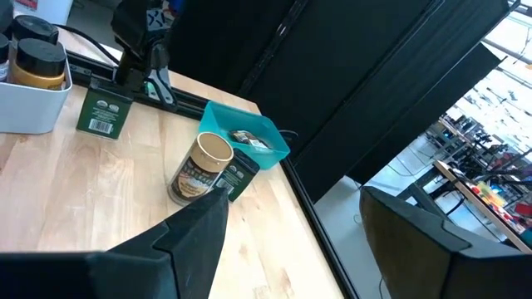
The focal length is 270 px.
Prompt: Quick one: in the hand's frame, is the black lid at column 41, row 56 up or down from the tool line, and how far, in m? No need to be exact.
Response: Up 0.05 m

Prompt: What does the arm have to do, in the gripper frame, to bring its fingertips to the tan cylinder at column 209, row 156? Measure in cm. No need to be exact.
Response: Left 9 cm, down 8 cm and forward 24 cm

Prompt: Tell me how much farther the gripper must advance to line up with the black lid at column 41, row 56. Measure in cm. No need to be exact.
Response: 23 cm

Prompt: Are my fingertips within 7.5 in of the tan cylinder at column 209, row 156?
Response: No

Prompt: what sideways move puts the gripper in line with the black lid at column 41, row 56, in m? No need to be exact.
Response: Left 0.27 m

